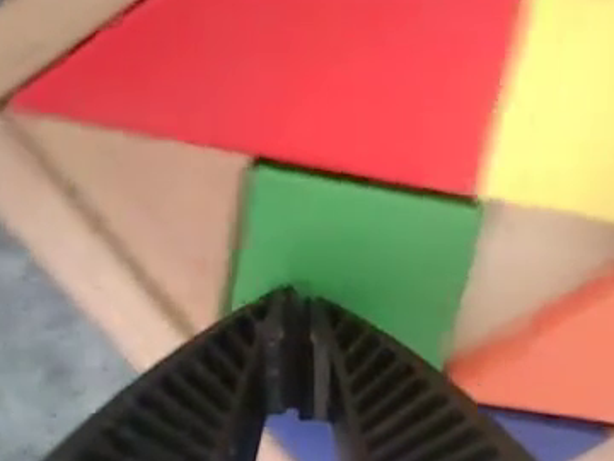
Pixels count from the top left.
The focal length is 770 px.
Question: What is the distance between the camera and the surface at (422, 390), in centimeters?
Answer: 10.5 cm

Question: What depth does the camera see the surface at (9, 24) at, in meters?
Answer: 0.116 m

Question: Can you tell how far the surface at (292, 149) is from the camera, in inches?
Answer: 4.8 in

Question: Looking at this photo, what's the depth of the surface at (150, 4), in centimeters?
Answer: 11.2 cm

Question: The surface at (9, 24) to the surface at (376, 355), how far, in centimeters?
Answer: 7.3 cm

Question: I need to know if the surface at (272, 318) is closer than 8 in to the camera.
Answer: Yes

